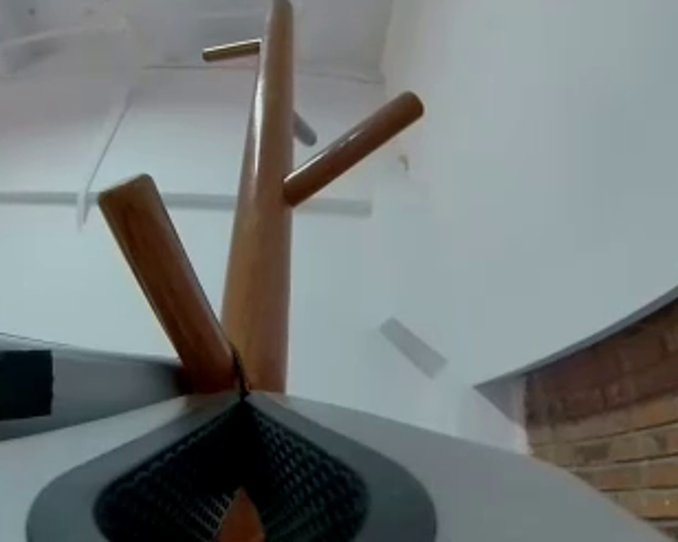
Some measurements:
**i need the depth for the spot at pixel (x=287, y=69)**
about 22.2 centimeters

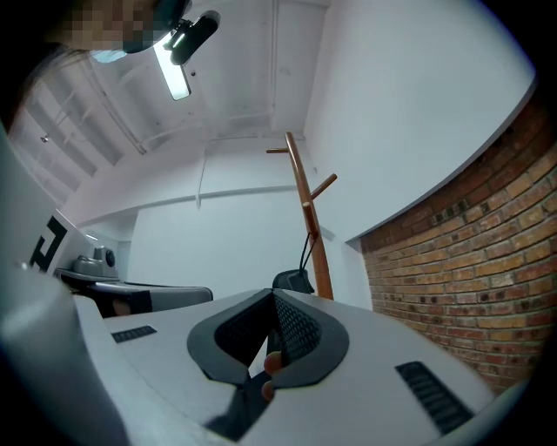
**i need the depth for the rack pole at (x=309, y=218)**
about 24.9 centimeters

